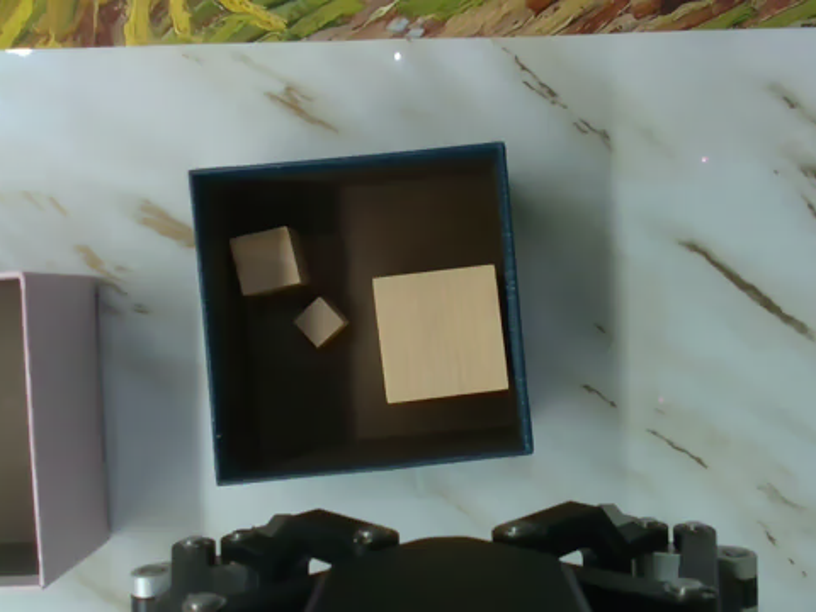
1. Suppose someone pokes the pink box at <5, 410> so it slides right in the picture; does it go toward the centre or away from the centre of the frame?
toward the centre
2. If this image were projected onto a see-through screen, is the small pale wooden cube at <267, 252> on the left or right for viewers on the projector's side?
left
3. Should a person facing the camera turn right to look at the small pale wooden cube at <267, 252>?
yes
4. To grab the pink box at <5, 410>, should the gripper move toward the left or right side of the image?
left
